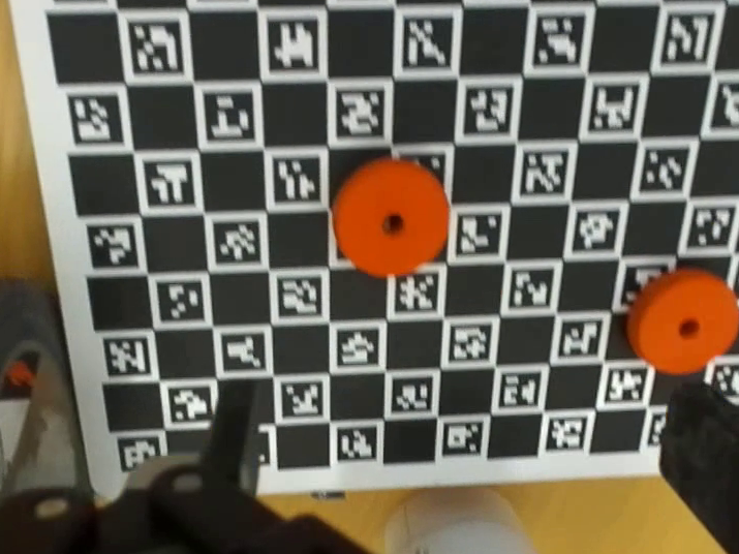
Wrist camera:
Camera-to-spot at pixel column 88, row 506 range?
10.5 cm
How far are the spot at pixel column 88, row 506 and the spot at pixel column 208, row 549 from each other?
2.1 cm
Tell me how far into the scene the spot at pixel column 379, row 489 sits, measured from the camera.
31.6 cm
